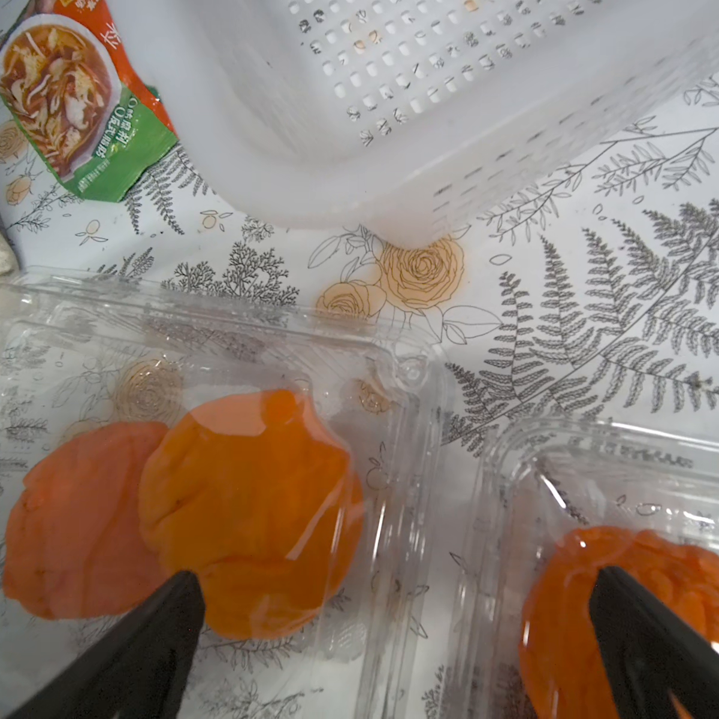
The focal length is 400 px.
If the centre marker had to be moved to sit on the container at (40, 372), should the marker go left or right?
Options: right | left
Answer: left
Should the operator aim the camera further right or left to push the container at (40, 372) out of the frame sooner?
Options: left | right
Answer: right
